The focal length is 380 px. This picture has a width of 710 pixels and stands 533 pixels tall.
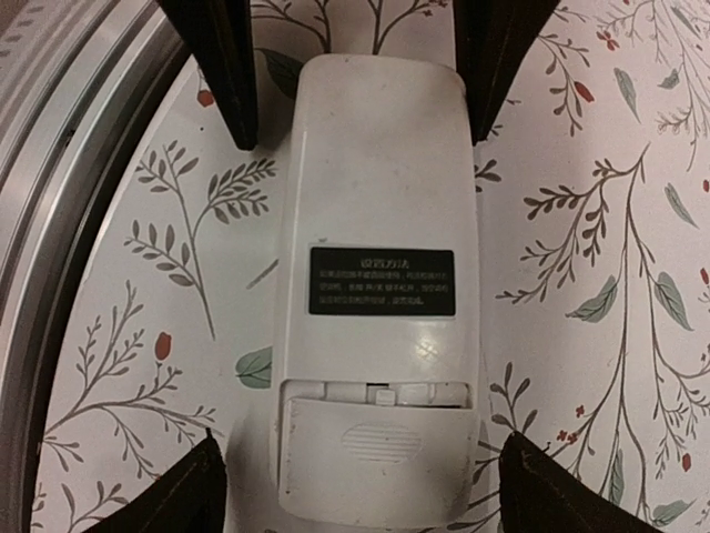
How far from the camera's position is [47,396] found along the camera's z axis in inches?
3.95

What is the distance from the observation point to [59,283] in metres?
0.109

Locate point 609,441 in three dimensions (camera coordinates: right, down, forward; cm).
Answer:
(9.1, 6.4, 10.5)

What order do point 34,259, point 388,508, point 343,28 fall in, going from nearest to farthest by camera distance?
point 388,508
point 34,259
point 343,28

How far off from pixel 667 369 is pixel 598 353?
0.041 meters

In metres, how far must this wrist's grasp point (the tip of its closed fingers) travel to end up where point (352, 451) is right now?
0.011

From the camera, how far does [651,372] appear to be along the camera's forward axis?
111 millimetres

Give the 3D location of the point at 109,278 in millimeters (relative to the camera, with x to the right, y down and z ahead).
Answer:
(-82, 5, 107)

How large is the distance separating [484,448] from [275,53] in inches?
6.14

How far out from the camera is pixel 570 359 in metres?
0.111

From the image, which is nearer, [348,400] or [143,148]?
[348,400]

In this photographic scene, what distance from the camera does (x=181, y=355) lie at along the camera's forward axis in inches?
4.11

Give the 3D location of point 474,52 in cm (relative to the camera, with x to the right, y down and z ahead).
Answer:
(3.6, -6.4, 9.9)

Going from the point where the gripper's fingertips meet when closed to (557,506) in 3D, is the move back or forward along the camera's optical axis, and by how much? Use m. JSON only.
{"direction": "back", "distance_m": 0.034}

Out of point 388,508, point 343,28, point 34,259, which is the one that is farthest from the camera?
point 343,28

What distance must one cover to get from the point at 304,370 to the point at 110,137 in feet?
0.381

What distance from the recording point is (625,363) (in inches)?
4.39

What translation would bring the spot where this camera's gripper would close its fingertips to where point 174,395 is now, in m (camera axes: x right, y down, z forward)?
(-0.057, -0.012, 0.008)

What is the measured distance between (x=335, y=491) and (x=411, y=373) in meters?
0.036

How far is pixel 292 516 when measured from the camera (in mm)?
96

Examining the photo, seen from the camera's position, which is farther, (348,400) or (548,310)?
(548,310)

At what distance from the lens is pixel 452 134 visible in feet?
0.339

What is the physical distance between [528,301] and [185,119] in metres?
0.134

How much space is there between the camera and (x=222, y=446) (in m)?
0.100

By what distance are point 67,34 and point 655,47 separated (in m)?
0.322

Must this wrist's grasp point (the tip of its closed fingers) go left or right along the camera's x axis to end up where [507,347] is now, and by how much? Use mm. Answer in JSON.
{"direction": "right", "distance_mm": 46}
